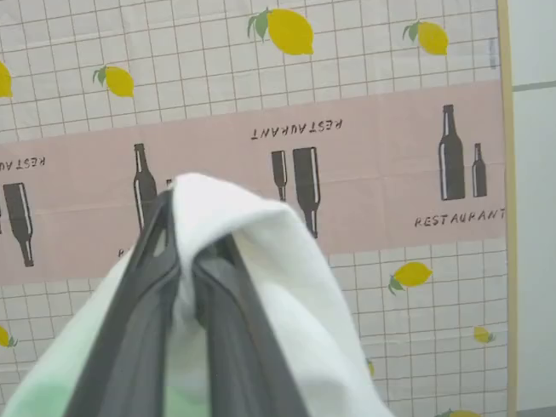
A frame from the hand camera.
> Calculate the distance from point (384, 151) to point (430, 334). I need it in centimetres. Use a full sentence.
The segment joining point (384, 151) and point (430, 334) has a length of 38.4cm.
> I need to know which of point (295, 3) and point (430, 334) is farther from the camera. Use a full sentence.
Of point (295, 3) and point (430, 334), the camera is farther from point (430, 334).
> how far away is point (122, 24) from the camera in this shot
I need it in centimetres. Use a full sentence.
Along the camera's viewing axis, point (122, 24) is 71.3cm out.
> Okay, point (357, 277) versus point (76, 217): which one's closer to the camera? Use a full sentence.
Of point (357, 277) and point (76, 217), the camera is closer to point (76, 217).
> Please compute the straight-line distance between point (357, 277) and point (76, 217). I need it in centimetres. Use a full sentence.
A string stretched from point (357, 277) to point (76, 217) would measure 57.2cm.
